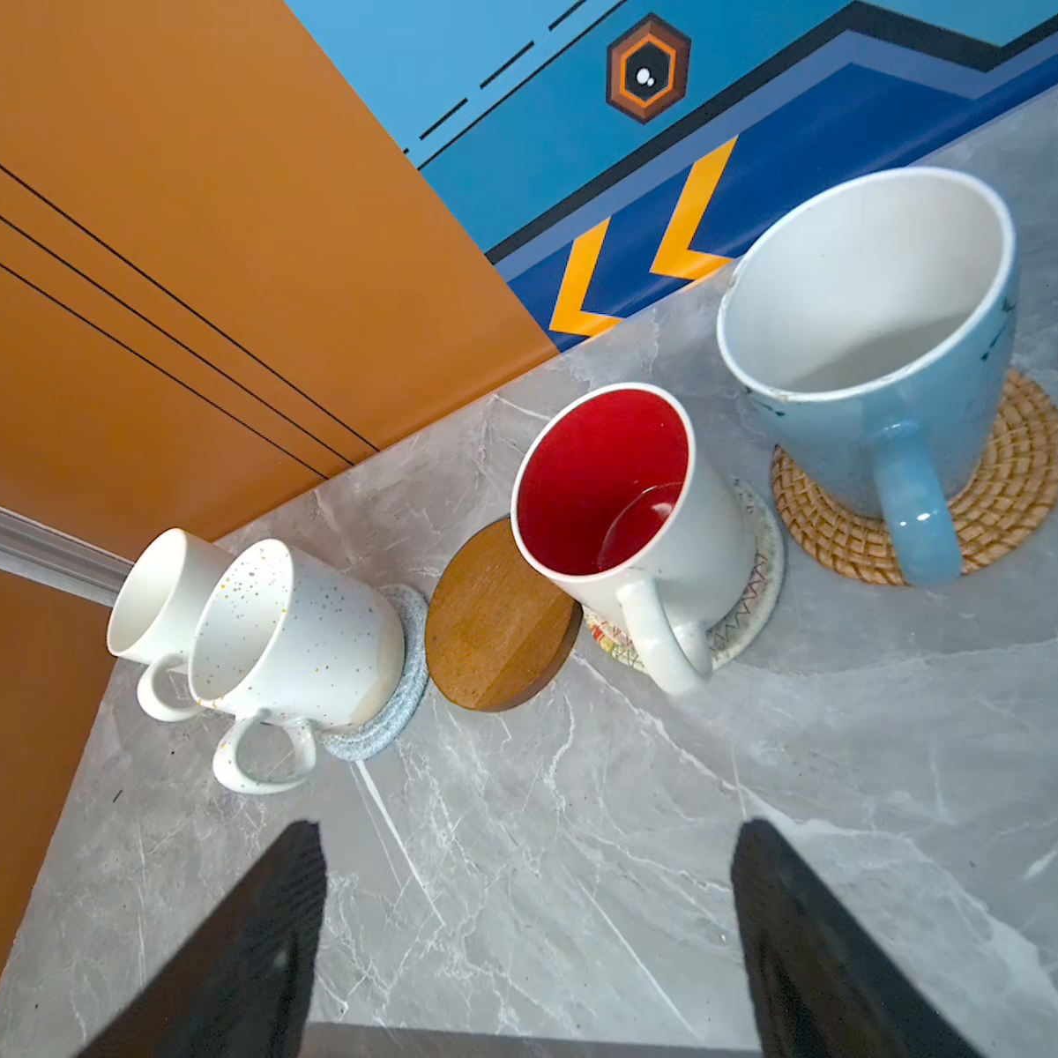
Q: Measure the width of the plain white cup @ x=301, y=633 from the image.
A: Looks like 4.4 in.
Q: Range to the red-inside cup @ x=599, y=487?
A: Roughly 11.4 in.
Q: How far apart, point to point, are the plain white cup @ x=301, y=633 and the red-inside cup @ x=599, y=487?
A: I get 6.7 in.
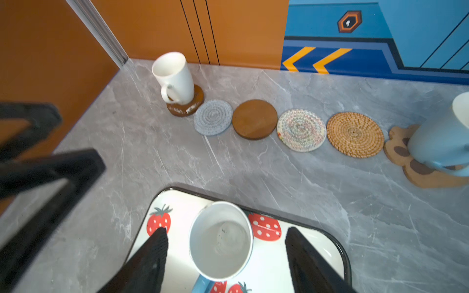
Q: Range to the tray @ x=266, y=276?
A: Roughly 10.4 in.
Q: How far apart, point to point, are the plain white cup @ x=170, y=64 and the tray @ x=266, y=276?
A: I get 18.2 in.
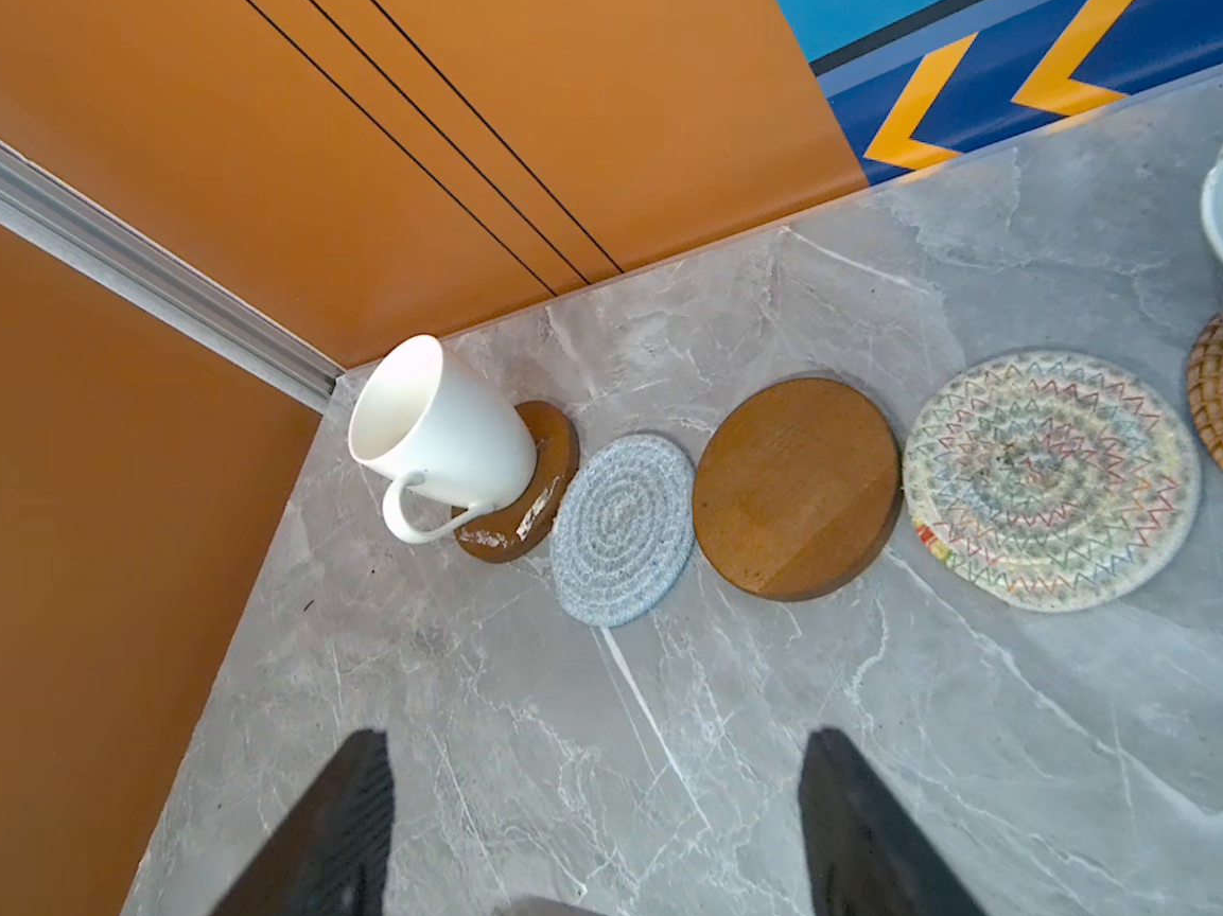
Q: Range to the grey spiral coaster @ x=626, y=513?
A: Roughly 16.5 in.
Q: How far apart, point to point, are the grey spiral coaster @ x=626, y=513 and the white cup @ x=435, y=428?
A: I get 4.7 in.
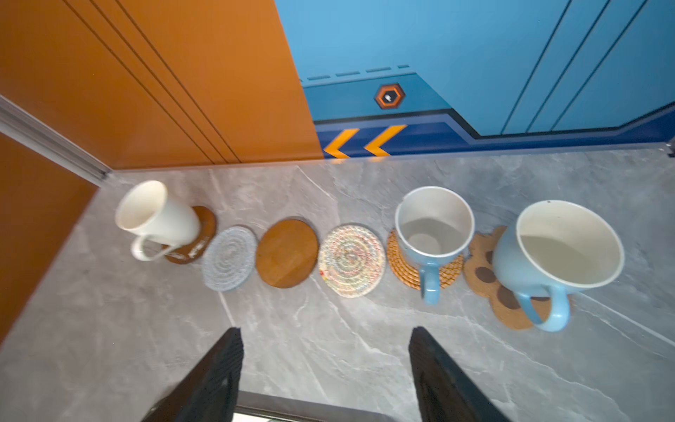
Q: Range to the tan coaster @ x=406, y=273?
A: Roughly 13.6 in.
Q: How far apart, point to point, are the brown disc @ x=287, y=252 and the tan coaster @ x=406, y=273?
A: I get 7.5 in.
